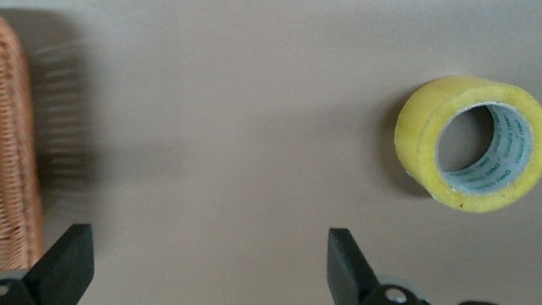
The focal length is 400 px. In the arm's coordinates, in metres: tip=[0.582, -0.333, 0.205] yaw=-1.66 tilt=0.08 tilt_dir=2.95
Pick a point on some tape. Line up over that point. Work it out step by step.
Tape: pixel (504, 175)
Where the gripper would land: (226, 128)
Offset right in the image ≈ 0.238 m
Offset up in the image ≈ -0.037 m
Image right, in the arm's axes = (cos(yaw), sin(yaw)) = (cos(-1.66), sin(-1.66)) = (-0.089, -0.996)
Image up, in the arm's axes = (-sin(yaw), cos(yaw)) = (0.996, -0.089)
Move = offset right · image right + offset up · image up = 0.238 · (-0.089, -0.996) + (-0.037) · (0.996, -0.089) = (-0.058, -0.234) m
Goal = tip + move = (0.582, -0.333) + (-0.058, -0.234) = (0.524, -0.567) m
Distance to move = √((-0.058)² + (-0.234)²) = 0.241 m
Lined up before the move (within 0.02 m)? 0.241 ≥ 0.02, so no
